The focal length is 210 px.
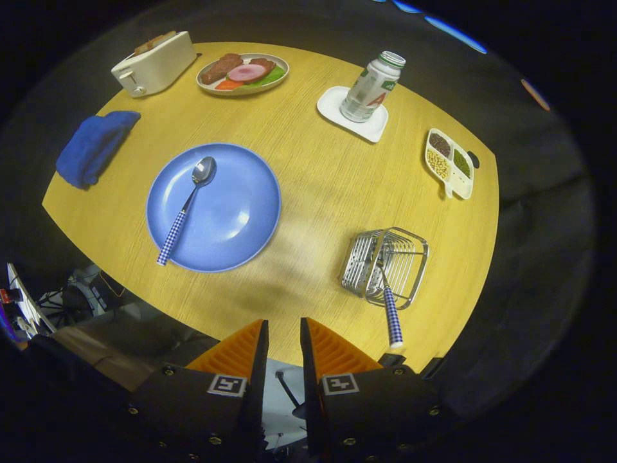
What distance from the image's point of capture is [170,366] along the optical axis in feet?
0.190

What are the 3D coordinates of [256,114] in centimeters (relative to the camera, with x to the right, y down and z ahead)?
(-9.1, -25.3, 32.7)

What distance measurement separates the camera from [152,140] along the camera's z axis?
0.286 meters

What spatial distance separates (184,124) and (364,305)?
1.631 feet

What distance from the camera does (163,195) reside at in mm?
269

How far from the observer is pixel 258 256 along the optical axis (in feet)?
0.981

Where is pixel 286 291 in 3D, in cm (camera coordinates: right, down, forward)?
(-3.2, 10.2, 30.0)

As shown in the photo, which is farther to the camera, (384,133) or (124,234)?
(384,133)

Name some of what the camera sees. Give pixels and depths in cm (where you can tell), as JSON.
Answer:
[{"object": "checked-handled metal spoon", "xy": [187, 206], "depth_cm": 27.2}, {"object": "round blue plate", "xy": [238, 218], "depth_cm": 29.6}, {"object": "wire cutlery holder", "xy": [385, 265]}]

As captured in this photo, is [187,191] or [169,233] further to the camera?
[187,191]

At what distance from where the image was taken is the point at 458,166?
0.387m

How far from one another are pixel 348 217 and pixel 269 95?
1.055 feet

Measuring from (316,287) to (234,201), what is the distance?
19.3 centimetres

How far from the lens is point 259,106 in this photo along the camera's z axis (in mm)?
331

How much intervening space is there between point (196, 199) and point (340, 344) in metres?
0.296

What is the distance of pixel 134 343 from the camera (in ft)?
0.950

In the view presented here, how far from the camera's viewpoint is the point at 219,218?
0.957 feet
